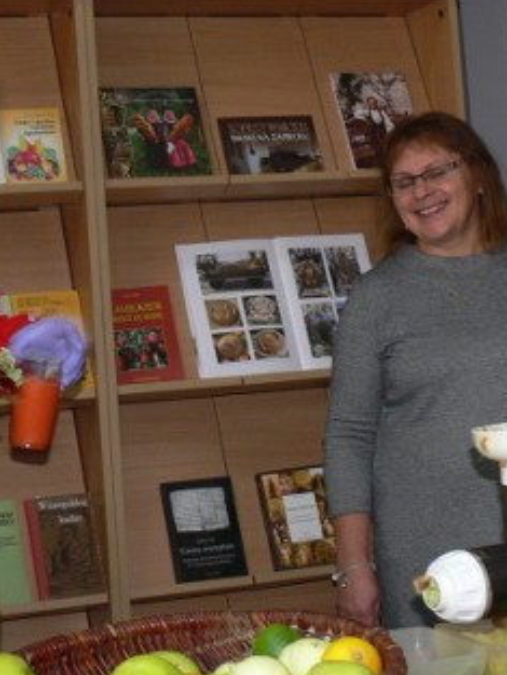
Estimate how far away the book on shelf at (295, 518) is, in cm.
343.6
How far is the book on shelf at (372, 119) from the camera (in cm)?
356.6
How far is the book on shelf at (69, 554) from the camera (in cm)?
323.2
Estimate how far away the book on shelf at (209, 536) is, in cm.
337.5
